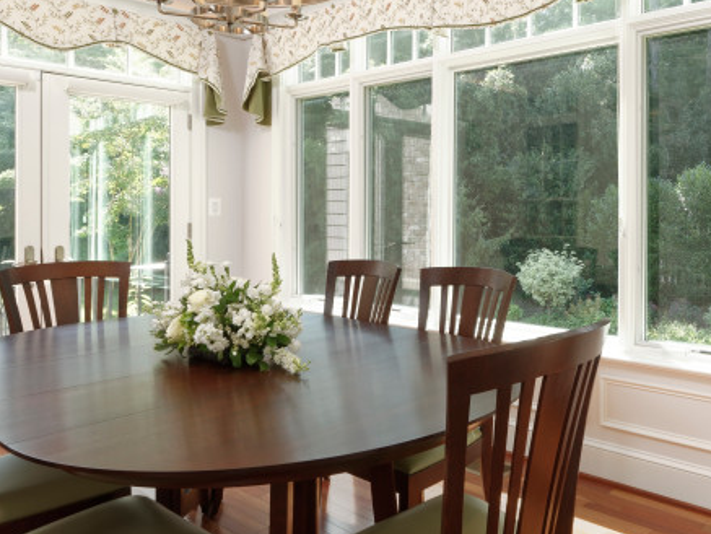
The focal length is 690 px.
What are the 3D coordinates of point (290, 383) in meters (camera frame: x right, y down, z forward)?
(-0.15, 0.31, 2.01)

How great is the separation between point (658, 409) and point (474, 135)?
176cm

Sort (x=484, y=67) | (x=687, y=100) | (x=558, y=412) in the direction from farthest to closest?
(x=484, y=67)
(x=687, y=100)
(x=558, y=412)

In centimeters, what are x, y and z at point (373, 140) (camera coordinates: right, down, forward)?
(14, -80, 442)

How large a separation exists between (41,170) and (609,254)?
10.9ft

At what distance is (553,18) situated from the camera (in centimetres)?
320

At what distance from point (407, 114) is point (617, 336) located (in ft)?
6.22

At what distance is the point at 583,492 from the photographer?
295 cm

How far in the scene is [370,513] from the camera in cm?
293

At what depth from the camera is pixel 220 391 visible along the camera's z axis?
1956mm

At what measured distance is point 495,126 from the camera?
11.7 feet

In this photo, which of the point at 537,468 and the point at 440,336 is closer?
the point at 537,468

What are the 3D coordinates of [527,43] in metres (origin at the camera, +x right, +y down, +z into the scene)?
(0.87, -1.13, 3.31)

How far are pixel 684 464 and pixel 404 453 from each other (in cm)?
180

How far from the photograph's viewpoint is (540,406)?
49.2 inches

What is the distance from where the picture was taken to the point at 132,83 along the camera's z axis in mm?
4831

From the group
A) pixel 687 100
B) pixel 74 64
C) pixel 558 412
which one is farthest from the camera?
pixel 74 64

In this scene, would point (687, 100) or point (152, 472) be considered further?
point (687, 100)

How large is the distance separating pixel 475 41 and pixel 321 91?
1406mm

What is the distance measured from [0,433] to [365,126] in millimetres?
3148

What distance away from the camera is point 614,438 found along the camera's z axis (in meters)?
2.95

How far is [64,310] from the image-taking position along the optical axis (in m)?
3.33

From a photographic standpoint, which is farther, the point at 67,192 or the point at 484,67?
the point at 67,192
